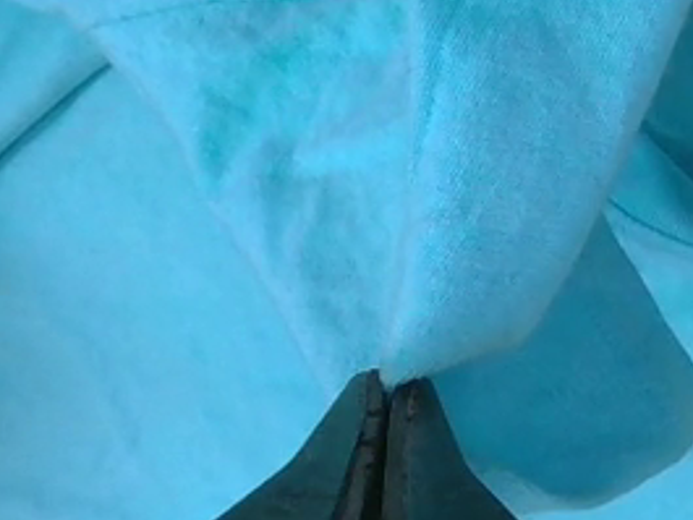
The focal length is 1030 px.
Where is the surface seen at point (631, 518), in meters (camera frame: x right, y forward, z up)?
(0.075, 0.264, -0.068)

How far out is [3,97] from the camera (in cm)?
31.7

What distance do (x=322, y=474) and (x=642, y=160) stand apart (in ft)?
0.453

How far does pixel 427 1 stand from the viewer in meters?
0.138

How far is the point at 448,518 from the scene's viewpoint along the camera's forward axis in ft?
0.295

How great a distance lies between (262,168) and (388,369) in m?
0.104

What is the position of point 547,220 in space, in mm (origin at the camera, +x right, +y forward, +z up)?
(27, 135, 5)

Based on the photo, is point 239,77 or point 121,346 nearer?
point 239,77

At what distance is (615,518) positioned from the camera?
0.873ft

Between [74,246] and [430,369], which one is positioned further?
[74,246]

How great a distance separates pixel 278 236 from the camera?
23.4 cm

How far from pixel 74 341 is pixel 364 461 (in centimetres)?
25.7

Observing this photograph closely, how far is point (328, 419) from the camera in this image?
4.82 inches

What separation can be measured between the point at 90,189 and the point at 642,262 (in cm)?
16.7

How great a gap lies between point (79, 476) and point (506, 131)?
0.929 ft

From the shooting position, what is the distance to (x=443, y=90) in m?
0.135

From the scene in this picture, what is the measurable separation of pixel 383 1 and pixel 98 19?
6.6 cm

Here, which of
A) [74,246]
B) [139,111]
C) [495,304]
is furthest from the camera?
[74,246]

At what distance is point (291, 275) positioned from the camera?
9.21 inches

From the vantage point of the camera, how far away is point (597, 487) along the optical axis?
0.174m

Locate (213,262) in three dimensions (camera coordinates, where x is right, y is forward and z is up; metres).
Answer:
(-0.038, 0.302, -0.001)

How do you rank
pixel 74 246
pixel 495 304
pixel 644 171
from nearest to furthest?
pixel 495 304, pixel 644 171, pixel 74 246
